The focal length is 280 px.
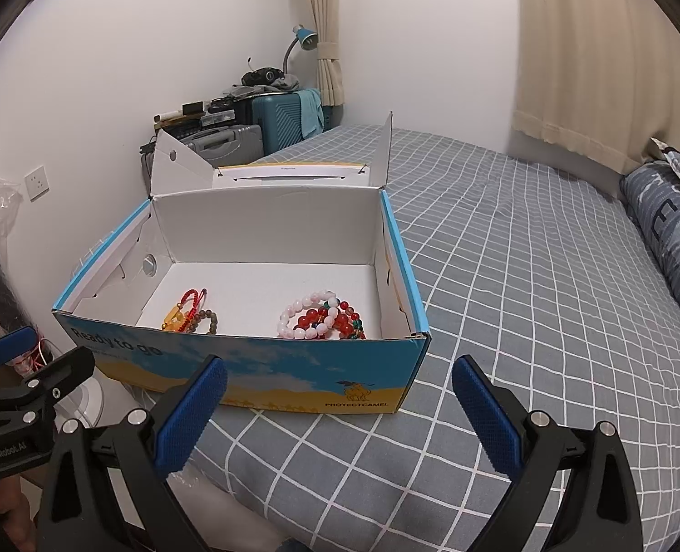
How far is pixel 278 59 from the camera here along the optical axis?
1112 millimetres

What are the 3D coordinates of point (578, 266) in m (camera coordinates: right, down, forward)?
(0.521, -0.024, 0.445)

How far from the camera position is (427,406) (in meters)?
0.235

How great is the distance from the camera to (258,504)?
17.3 cm

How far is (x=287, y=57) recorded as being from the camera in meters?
1.131

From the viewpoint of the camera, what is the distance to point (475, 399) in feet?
0.275

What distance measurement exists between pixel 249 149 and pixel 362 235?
2.726 feet

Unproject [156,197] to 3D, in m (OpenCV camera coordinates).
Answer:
(-0.268, -0.116, 0.333)

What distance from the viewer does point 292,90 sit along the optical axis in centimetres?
106.3

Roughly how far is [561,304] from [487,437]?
0.407 metres

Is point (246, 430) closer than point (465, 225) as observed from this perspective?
Yes

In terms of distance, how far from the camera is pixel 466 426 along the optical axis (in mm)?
211

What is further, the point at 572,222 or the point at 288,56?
the point at 288,56

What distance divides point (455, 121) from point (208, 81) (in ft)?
3.614

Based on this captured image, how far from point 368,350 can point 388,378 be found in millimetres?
40

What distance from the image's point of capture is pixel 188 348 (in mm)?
170

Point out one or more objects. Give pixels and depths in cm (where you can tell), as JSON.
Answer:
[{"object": "tied curtain", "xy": [328, 54], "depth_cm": 102.5}, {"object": "blue desk lamp", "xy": [300, 38]}, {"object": "white grid", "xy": [539, 303], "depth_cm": 34.3}]

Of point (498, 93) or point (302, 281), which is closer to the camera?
point (302, 281)
